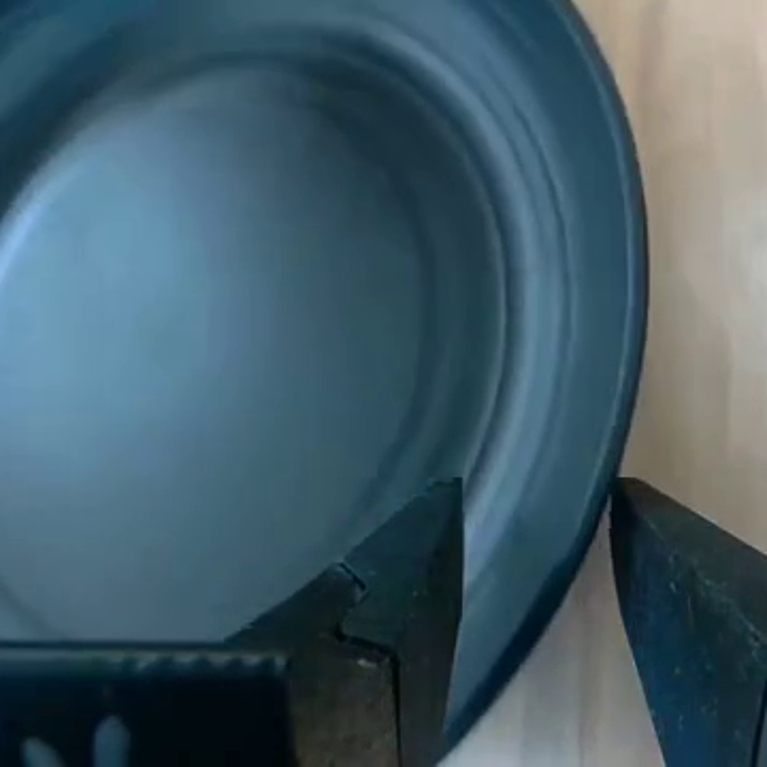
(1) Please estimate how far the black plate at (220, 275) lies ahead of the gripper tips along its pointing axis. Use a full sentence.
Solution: In the pointing direction, the distance still to close between the jaws and the black plate at (220, 275) is 5.0 cm.
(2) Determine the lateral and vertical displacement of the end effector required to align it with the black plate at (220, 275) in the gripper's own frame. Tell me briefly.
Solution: Go 6.7 cm left and 2.8 cm up.
